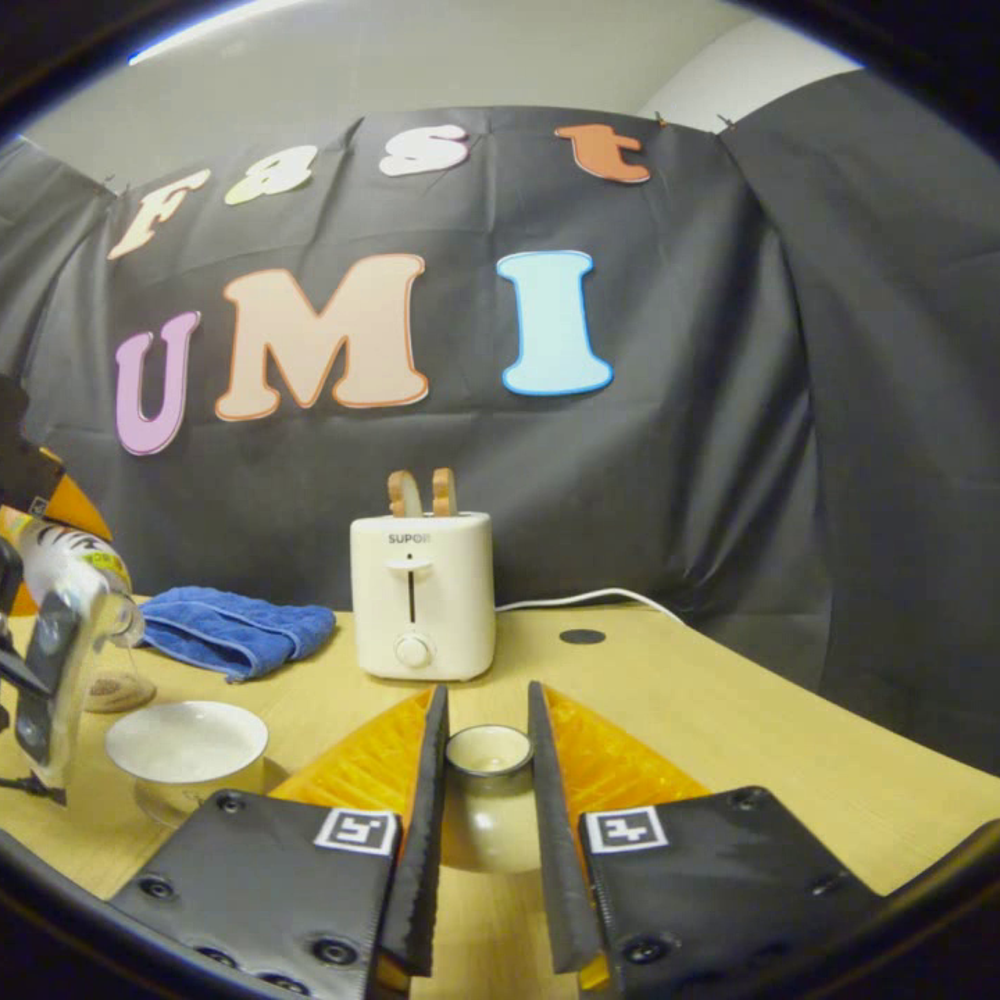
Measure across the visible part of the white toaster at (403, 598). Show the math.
True size ≈ 14.4 cm
Edge pixels: (351, 601), (492, 595)
Size in the image = √((492 − 351)² + (601 − 595)²) = 141 px
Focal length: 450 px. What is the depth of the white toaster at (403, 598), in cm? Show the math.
Distance = focal length × true size ÷ size in the image = 450 × 14.4 ÷ 141 = 46.0 cm
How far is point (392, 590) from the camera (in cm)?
42.2
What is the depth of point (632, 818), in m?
0.061
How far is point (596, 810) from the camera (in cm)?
7.1
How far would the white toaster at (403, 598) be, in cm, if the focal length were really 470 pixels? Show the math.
Distance = focal length × true size ÷ size in the image = 470 × 14.4 ÷ 141 = 48.0 cm
